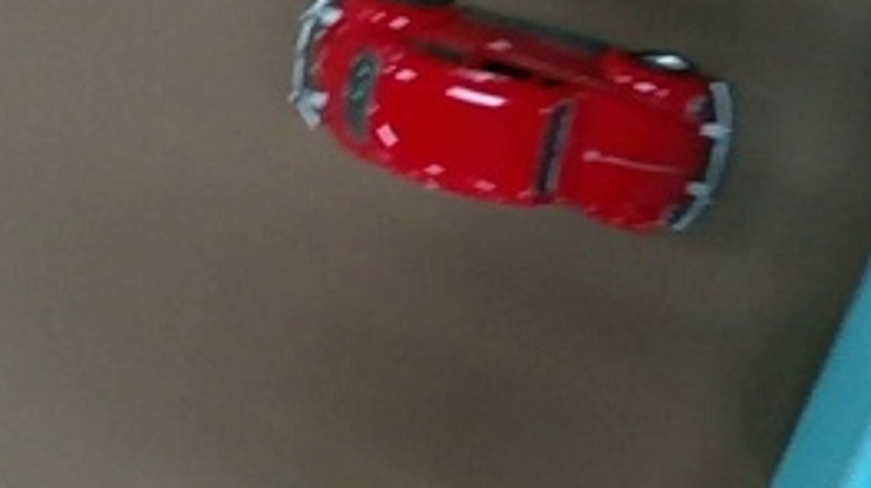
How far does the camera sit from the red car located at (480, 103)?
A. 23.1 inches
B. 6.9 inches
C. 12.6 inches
C
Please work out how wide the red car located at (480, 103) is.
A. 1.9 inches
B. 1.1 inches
A
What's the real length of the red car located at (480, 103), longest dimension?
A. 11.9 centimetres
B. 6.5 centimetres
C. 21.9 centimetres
A
